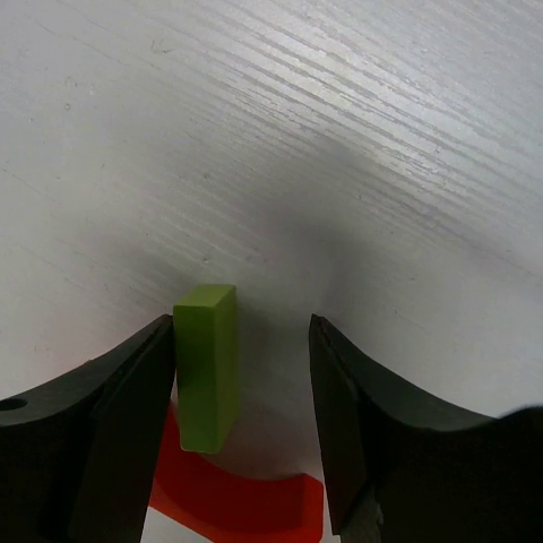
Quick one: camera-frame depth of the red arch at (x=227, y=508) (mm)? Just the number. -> 155
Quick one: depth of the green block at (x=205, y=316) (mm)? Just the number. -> 131
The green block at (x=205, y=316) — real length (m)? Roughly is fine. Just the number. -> 0.05
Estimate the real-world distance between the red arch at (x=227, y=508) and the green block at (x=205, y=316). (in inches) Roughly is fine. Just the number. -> 3
